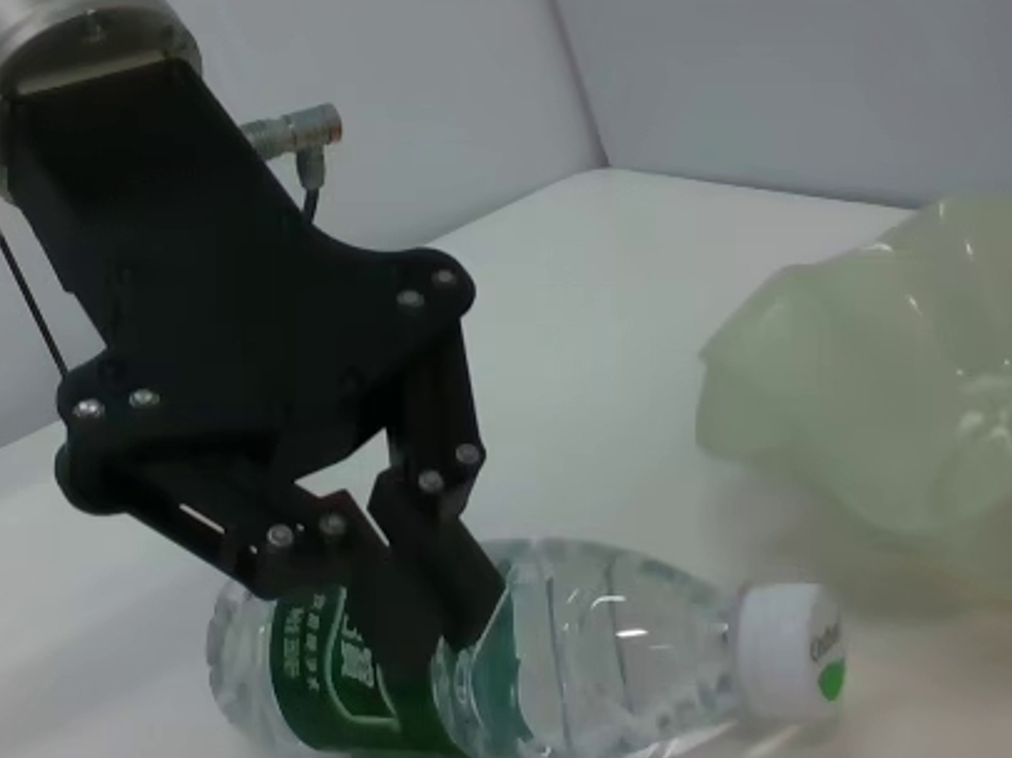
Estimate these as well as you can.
To set a block down between the bottle @ (606, 657) and the white cap @ (788, 649) in the image, which side of the bottle @ (606, 657) should it go on, left or right?
Answer:
Right.
If the camera were centred on the bottle @ (606, 657) and should pan to centre the white cap @ (788, 649), which pan direction would be an error, right or left?
Answer:
Left.
